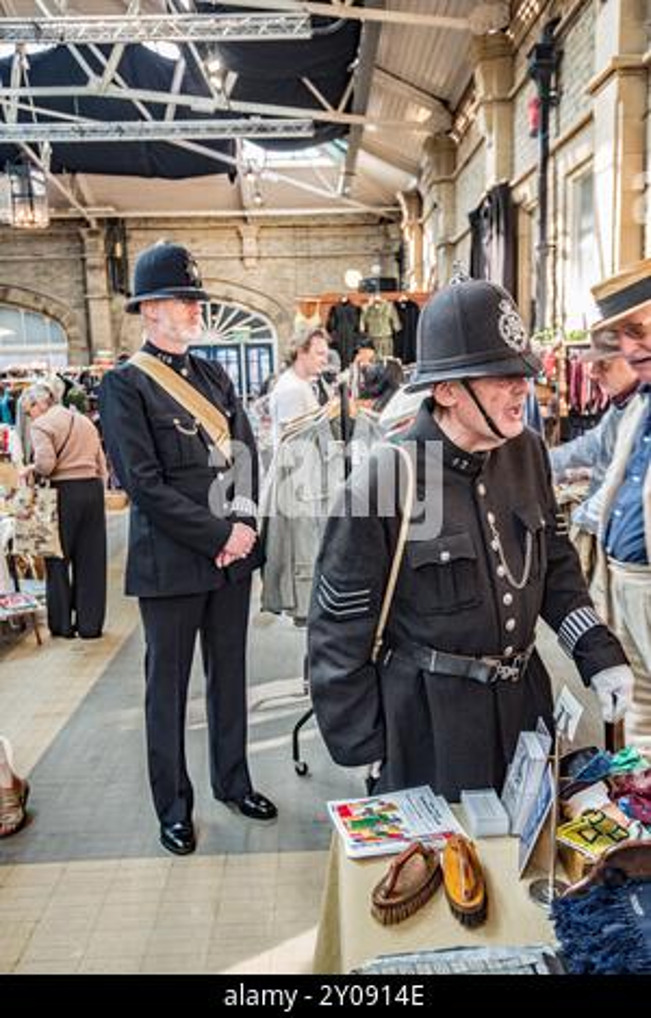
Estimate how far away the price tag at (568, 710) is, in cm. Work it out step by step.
Edge pixels: (572, 693), (561, 739)
Real size across the line of sight ≈ 8.1 cm
Apparent size = √((572 − 561)² + (739 − 693)²) = 47 px
Focal length ≈ 770 px
Distance from the camera = focal length × real size ÷ apparent size = 770 × 8.1 ÷ 47 = 132.7 cm
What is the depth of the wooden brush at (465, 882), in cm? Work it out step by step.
Edge pixels: (456, 835), (472, 928)
Real size across the line of sight ≈ 14.6 cm
Apparent size = √((472 − 456)² + (928 − 835)²) = 94 px
Distance from the camera = focal length × real size ÷ apparent size = 770 × 14.6 ÷ 94 = 119.6 cm
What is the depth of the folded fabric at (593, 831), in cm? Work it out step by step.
Edge pixels: (560, 845), (614, 818)
Real size across the line of sight ≈ 9.8 cm
Apparent size = √((614 − 560)² + (845 − 818)²) = 60 px
Distance from the camera = focal length × real size ÷ apparent size = 770 × 9.8 ÷ 60 = 125.8 cm
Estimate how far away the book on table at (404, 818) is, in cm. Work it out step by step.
Edge pixels: (337, 833), (454, 815)
Real size across the line of sight ≈ 21.1 cm
Apparent size = √((454 − 337)² + (833 − 815)²) = 118 px
Distance from the camera = focal length × real size ÷ apparent size = 770 × 21.1 ÷ 118 = 137.7 cm
